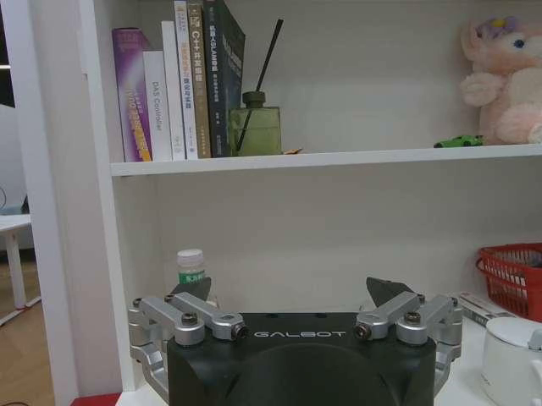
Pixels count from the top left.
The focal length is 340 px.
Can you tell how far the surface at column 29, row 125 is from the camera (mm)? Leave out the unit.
677
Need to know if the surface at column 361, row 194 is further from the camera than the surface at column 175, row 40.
Yes
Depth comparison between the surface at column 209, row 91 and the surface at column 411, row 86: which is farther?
surface at column 411, row 86
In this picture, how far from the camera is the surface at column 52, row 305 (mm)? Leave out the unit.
721
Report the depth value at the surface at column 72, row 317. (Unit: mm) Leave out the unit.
736
